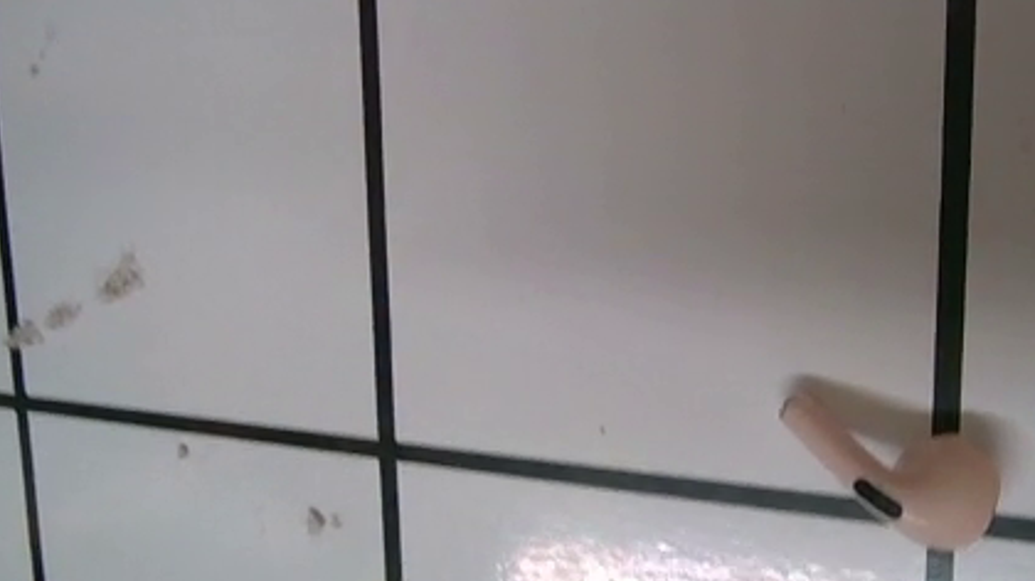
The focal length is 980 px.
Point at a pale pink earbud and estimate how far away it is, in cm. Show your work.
Pixel: (940, 493)
Edges: (817, 457), (996, 506)
Span in pixels = √((996 - 817)² + (506 - 457)²) = 186 px
Real span ≈ 2.7 cm
Depth = focal length · real span / span in pixels = 980 · 2.7 / 186 = 14.2 cm
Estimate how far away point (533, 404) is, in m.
0.171
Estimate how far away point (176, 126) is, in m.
0.193
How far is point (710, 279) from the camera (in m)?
0.156
